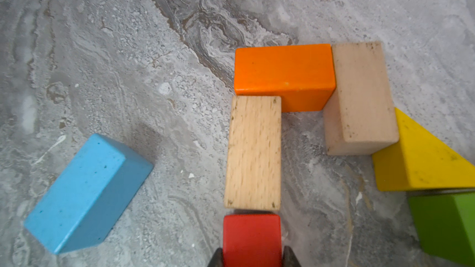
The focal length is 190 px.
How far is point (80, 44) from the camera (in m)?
0.164
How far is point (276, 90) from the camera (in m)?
0.109
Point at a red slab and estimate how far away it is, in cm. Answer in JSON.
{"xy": [251, 232], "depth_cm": 8.9}
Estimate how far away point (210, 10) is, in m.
0.163
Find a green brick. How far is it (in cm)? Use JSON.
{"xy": [472, 227], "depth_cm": 8.3}
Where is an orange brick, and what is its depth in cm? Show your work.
Position in the image: (291, 73)
Edges: (234, 81), (334, 76)
Size in pixels = √((334 - 234)² + (81 - 76)²) = 100 px
True size ≈ 5.9 cm
Distance = focal length × true size / size in pixels = 190 × 5.9 / 100 = 11.2 cm
